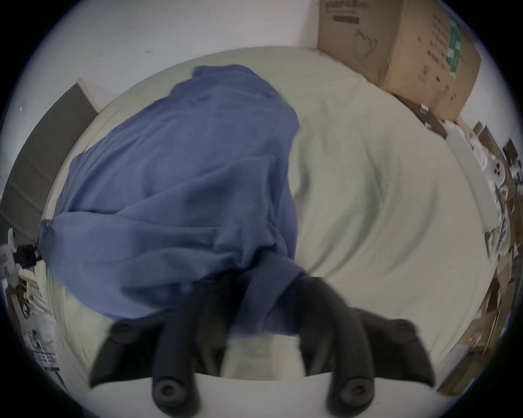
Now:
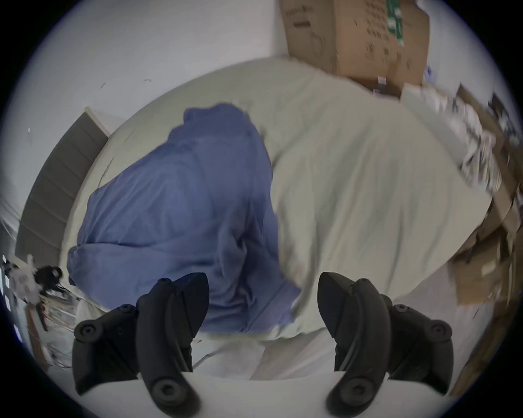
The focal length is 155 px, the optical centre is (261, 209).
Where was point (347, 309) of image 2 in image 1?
on the gripper
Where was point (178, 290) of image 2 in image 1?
on the gripper
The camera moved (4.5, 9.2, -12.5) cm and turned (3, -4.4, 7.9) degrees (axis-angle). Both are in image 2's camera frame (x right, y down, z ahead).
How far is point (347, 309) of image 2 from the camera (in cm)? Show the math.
Same point in image 1: it moves with the camera, so can't triangulate
Depth ≈ 6.5 cm
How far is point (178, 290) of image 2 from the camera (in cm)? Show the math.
Same point in image 1: it moves with the camera, so can't triangulate
Depth ≈ 6.9 cm
